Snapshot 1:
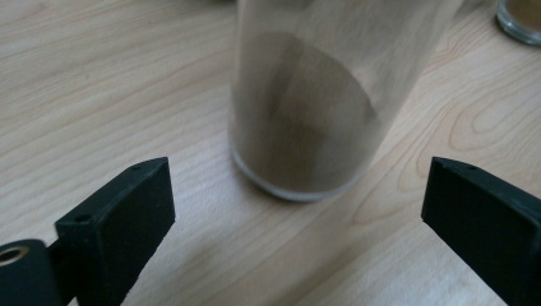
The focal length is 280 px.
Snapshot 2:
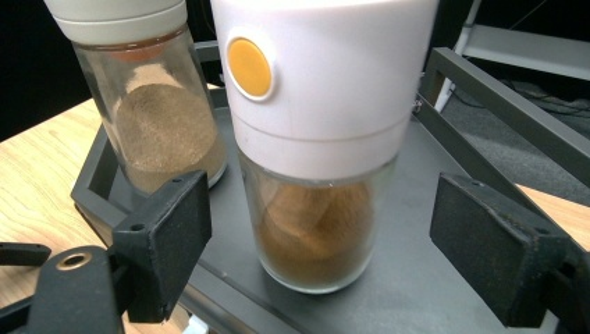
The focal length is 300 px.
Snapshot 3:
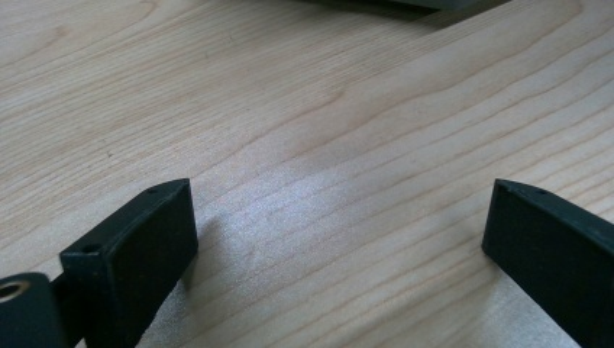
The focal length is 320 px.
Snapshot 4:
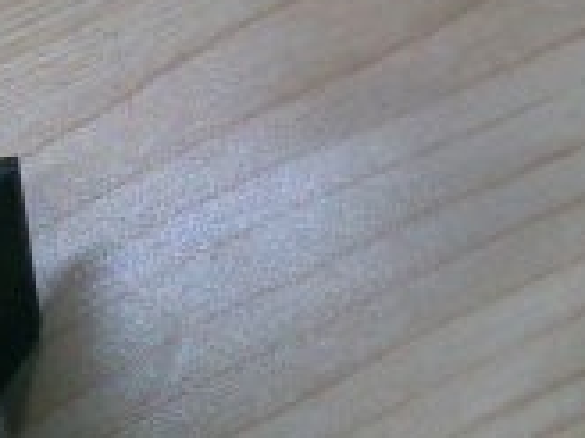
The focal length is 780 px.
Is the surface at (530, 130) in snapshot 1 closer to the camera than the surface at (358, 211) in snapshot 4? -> No.
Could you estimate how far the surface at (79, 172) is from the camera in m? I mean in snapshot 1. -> 0.147 m.
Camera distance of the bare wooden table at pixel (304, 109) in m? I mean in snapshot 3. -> 0.156 m.
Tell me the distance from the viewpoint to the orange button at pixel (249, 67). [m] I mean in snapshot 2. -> 0.084 m.
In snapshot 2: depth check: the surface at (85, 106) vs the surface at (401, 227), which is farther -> The surface at (85, 106).
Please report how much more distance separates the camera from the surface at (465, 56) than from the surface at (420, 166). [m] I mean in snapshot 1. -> 0.058 m.
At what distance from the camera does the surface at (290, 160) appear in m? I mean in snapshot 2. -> 0.098 m.
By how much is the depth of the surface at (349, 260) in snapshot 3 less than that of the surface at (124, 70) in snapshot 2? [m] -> 0.029 m.
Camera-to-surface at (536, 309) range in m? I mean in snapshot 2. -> 0.066 m.
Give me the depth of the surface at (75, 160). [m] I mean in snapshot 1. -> 0.150 m.
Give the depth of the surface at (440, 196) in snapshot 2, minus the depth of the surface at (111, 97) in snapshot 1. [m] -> -0.082 m.
